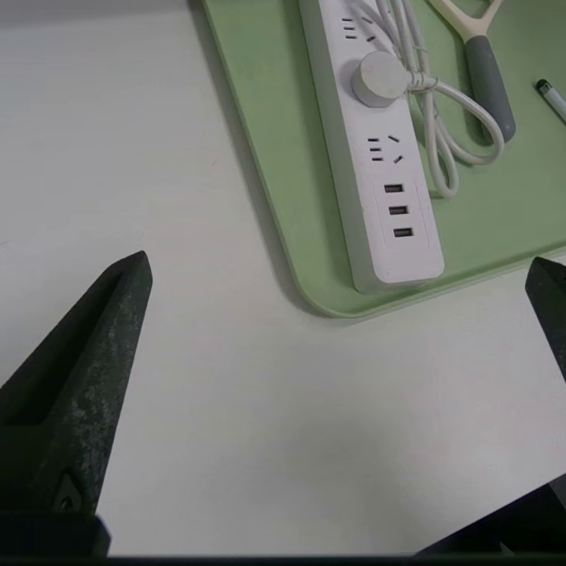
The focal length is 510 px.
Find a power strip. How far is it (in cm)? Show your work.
Position in the image: (380, 185)
Endpoints: (328, 148), (413, 131)
Size in pixels = √((413 - 328)² + (148 - 131)²) = 87 px
Actual size ≈ 5.5 cm
Distance from the camera = focal length · actual size / size in pixels = 510 · 5.5 / 87 = 32.2 cm
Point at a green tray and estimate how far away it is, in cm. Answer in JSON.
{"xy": [538, 205], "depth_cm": 37.6}
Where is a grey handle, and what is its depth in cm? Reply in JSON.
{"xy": [482, 65], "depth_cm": 36.9}
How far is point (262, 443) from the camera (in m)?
0.282
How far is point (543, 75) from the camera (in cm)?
40.9
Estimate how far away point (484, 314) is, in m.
0.345
